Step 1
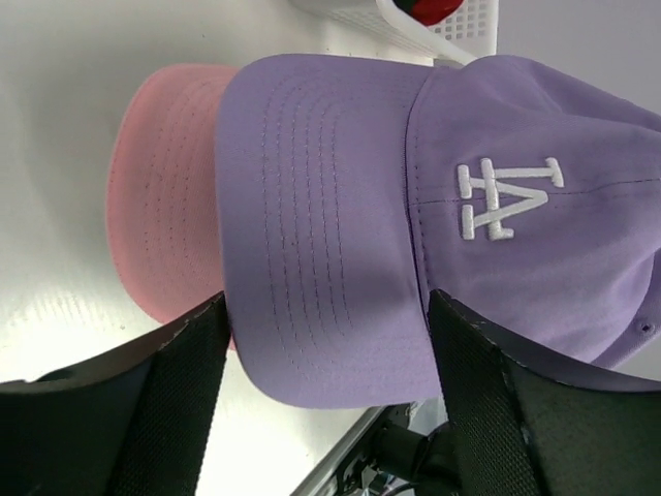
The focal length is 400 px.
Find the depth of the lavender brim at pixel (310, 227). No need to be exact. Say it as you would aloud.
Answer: Fourteen centimetres
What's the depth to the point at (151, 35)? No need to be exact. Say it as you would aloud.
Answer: Twenty-four centimetres
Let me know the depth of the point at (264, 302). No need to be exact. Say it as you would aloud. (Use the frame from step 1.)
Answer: Fourteen centimetres
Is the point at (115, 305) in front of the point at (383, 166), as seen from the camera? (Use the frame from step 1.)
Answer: Nope
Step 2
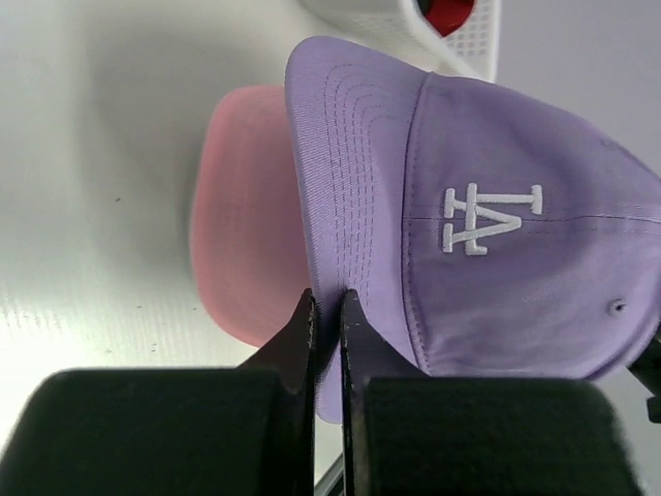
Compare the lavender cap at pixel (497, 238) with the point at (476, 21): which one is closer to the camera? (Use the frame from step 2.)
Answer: The lavender cap at pixel (497, 238)
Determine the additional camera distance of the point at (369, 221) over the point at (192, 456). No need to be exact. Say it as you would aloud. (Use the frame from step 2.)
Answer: Twelve centimetres
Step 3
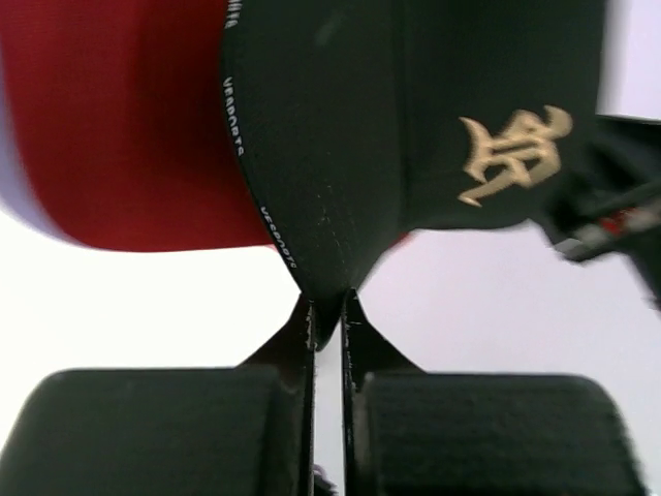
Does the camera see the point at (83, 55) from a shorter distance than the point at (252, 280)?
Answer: Yep
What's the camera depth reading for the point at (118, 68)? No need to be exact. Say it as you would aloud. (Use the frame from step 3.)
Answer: Twelve centimetres
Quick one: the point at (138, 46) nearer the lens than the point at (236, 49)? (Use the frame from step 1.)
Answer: Yep
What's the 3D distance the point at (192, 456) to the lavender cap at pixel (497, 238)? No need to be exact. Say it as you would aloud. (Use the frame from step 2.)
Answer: Sixteen centimetres
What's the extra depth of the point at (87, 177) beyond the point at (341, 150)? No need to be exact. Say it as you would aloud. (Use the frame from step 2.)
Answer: Five centimetres
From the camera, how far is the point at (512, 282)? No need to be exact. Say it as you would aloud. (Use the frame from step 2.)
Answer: Sixteen centimetres
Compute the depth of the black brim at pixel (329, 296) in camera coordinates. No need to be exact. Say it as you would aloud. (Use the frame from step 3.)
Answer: Thirteen centimetres
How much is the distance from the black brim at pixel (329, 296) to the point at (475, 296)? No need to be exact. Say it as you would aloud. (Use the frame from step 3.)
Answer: Fifty-four centimetres
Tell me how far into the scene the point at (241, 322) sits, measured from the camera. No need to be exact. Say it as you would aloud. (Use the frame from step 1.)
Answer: Fourteen centimetres
